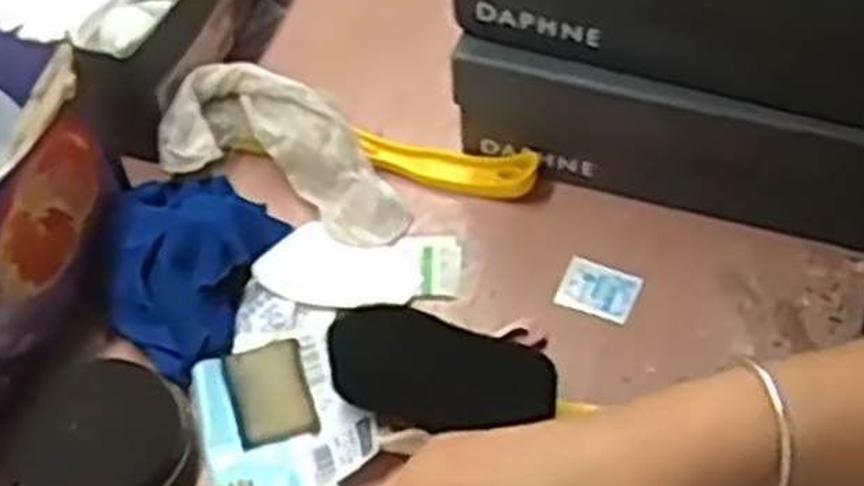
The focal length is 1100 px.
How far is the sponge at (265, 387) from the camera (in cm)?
63.2
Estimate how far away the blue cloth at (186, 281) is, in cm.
65.3
